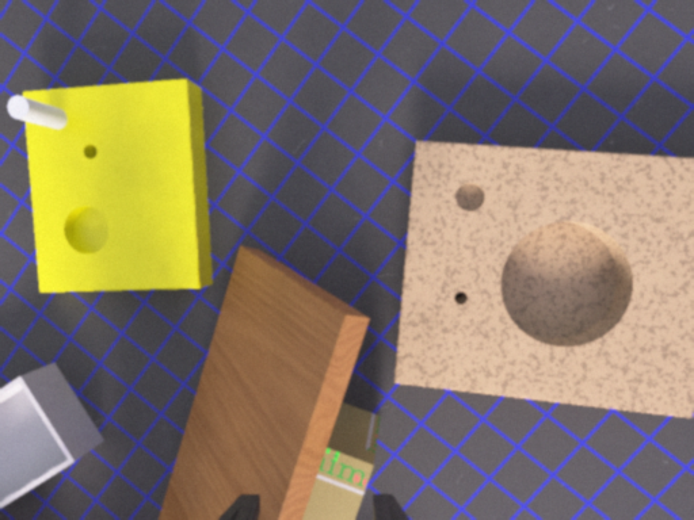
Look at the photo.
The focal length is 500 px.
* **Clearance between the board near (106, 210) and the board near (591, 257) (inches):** 3
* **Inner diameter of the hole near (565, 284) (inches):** 2
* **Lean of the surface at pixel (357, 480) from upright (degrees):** 90
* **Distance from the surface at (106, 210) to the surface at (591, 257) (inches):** 8
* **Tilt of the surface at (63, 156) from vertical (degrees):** 90
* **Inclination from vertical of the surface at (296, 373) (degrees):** 43
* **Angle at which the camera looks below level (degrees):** 82
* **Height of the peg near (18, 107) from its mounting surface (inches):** 1
